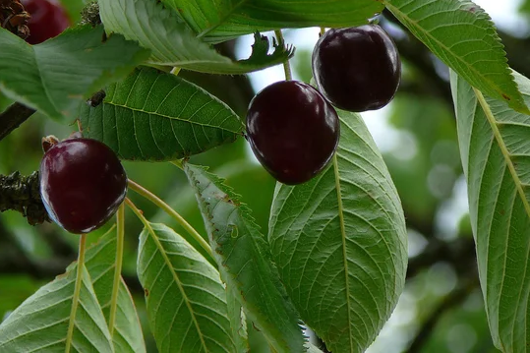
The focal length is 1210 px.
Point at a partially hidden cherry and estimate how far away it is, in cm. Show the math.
Position in the image: (292, 131)
Edges: (278, 82), (307, 180)
Apparent span = √((307 - 278)² + (180 - 82)²) = 102 px
Real span ≈ 2.3 cm
Depth = focal length · real span / apparent span = 1210 · 2.3 / 102 = 27.3 cm
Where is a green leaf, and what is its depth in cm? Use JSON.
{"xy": [169, 30], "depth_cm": 23.1}
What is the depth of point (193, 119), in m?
0.28
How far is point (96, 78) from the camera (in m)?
0.22
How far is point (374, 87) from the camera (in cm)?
28.6
